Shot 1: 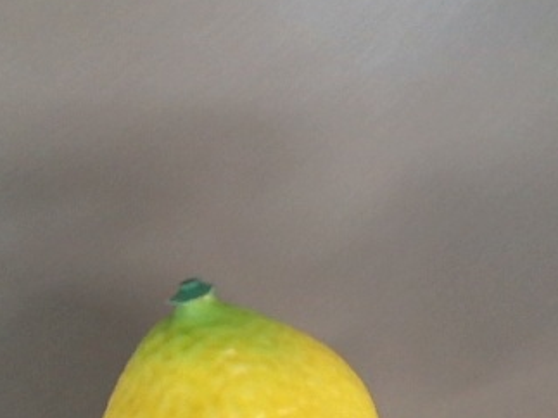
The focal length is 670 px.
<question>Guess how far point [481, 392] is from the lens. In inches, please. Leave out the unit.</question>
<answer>10.3</answer>
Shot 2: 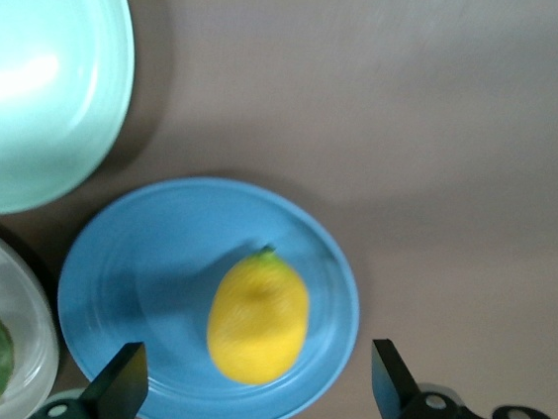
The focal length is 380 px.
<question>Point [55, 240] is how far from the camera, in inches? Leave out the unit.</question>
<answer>10.3</answer>
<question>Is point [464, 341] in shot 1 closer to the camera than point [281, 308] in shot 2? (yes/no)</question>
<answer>No</answer>
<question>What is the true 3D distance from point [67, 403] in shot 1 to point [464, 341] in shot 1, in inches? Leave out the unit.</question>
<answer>6.1</answer>
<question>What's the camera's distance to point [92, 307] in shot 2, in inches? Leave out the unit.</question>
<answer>10.3</answer>
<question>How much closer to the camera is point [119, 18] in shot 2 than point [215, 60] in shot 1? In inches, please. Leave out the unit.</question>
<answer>1.4</answer>
